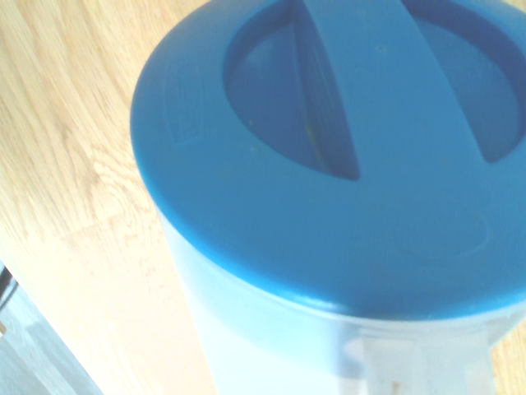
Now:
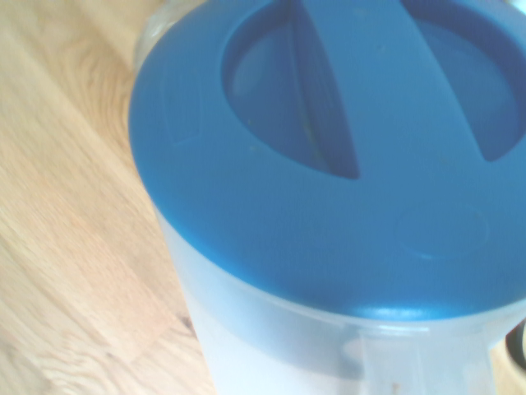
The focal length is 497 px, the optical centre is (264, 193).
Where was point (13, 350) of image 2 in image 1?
[70, 133]
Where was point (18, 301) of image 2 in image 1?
[85, 85]
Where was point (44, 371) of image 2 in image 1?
[97, 164]
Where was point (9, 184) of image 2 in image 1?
out of view
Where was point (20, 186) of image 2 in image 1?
out of view
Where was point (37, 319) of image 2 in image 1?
[101, 110]
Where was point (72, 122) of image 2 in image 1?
out of view
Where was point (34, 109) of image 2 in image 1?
out of view
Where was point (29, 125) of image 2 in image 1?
out of view
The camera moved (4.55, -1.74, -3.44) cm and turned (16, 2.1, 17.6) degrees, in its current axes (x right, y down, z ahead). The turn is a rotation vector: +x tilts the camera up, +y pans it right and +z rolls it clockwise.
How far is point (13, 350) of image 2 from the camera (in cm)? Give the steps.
Match in image 1: (70, 133)
Lens distortion: small
With the camera's turn undone = (70, 133) rotated by (-16, -2.1, -17.6) degrees = (56, 338)
Disparity in x = 56 - 13 = 43 px
Pixels from centre = 56 - 264 = -208 px
Depth = (focal length · move right - pixels from centre · move ahead) / disparity = (497 · 4.55 - (-208) · (-3.44)) / 43 = (2261.35 - 715.52) / 43 = 1545.83 / 43 = 35.9 cm
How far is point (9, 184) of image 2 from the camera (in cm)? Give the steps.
Match in image 1: out of view, so can't triangulate
Depth ≈ 36.1 cm
